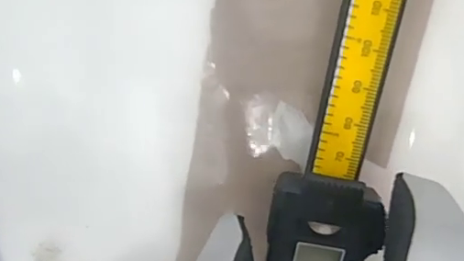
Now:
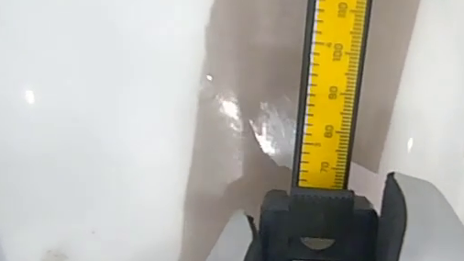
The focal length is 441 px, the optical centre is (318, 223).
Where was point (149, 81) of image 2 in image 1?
[144, 60]
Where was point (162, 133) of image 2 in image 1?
[158, 116]
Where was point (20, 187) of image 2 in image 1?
[9, 172]
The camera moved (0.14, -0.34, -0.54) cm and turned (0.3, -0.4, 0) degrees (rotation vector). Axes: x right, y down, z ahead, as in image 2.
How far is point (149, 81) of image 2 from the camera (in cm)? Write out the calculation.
Match in image 1: (144, 60)
Lens distortion: small
With the camera's turn undone = (144, 60) rotated by (-0.3, 0.4, 0) degrees = (148, 63)
Shift in y = 63 − 81 = -18 px
Pixels from centre = 63 − 223 = -160 px
Depth = (focal length × move down − pixels from centre × move ahead) / shift = (441 × (-0.34) − (-160) × (-0.54)) / (-18) = (-149.94 − 86.4) / (-18) = -236.34 / (-18) = 13.1 cm
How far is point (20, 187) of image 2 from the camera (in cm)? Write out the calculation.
Match in image 1: (9, 172)
Lens distortion: too large to triangulate
Estimated depth ≈ 13.8 cm
